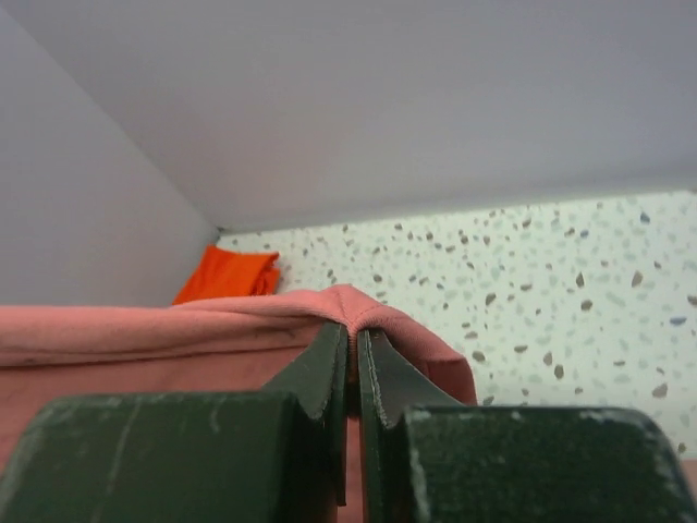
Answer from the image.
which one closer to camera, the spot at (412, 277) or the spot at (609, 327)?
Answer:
spot at (609, 327)
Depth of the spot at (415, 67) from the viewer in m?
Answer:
0.646
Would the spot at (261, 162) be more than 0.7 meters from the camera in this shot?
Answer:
Yes.
